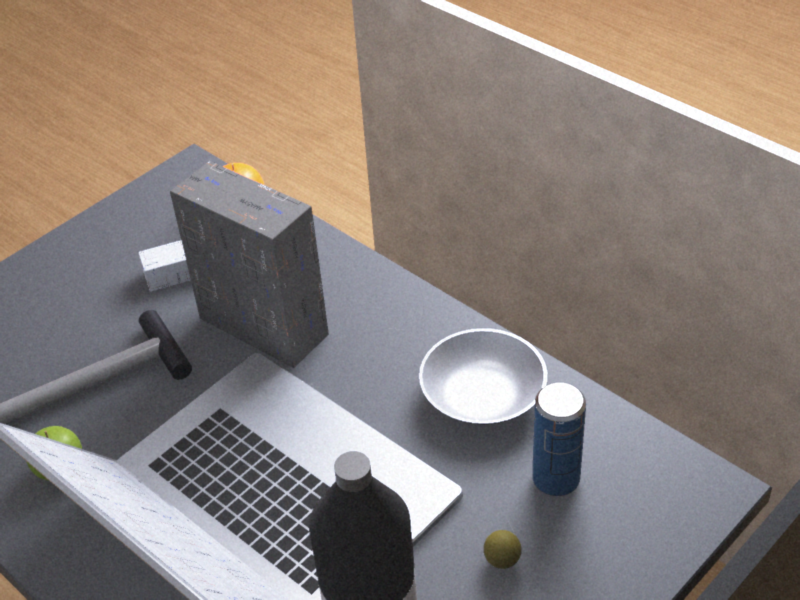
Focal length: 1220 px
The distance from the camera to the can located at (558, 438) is 4.2 feet.
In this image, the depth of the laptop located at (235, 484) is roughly 4.5 feet.
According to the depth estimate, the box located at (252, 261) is 4.6 feet from the camera.
